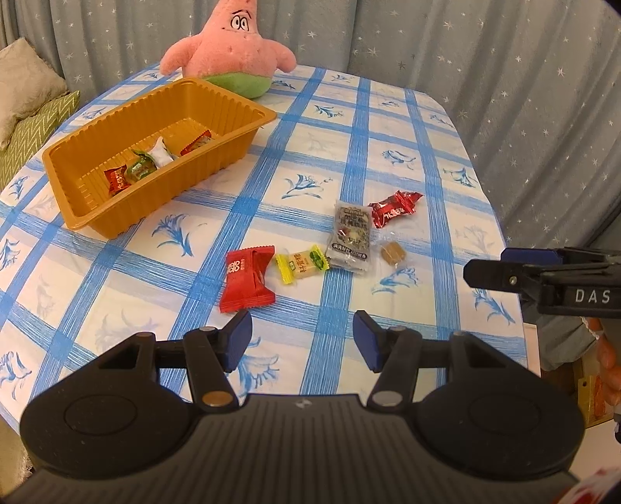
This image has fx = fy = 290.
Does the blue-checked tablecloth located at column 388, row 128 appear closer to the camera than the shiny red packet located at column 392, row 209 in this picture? No
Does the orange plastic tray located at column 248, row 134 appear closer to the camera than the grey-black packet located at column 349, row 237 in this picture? No
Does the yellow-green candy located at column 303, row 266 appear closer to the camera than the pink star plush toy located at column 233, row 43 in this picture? Yes
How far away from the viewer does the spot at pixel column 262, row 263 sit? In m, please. I'd estimate 0.264 m.
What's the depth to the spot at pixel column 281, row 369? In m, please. The depth is 0.216 m.
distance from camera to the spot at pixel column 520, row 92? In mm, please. It's roughly 600 mm from the lens.
